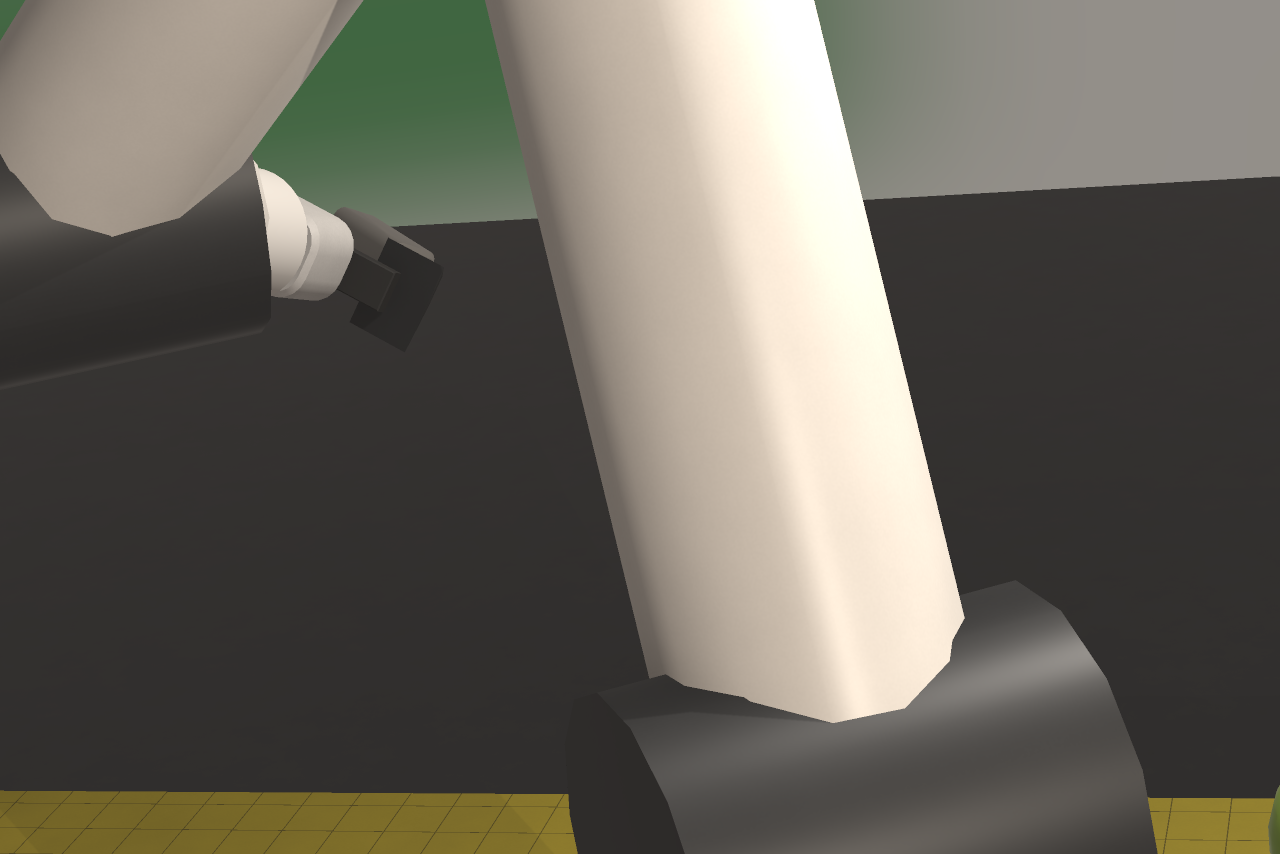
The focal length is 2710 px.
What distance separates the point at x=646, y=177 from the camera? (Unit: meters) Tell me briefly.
Close to 0.643 metres.

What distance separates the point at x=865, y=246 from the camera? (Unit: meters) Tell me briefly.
Close to 0.667 metres.

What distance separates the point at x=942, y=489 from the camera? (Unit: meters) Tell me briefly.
Close to 3.947 metres.

